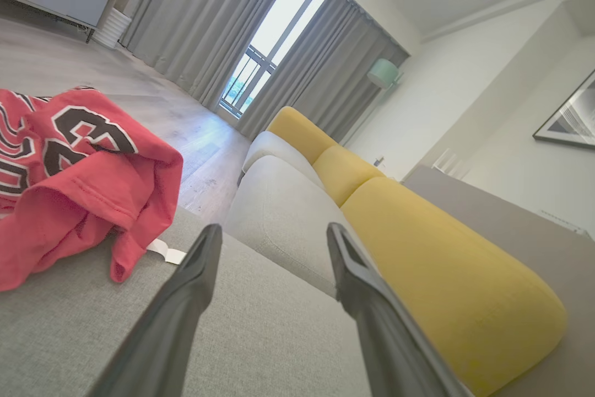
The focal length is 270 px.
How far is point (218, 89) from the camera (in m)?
3.397
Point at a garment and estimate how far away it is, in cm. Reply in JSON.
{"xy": [48, 160], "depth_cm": 20.7}
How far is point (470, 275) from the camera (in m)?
0.776
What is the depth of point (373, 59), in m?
3.338
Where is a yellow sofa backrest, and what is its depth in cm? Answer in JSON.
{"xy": [461, 284], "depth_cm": 77.7}
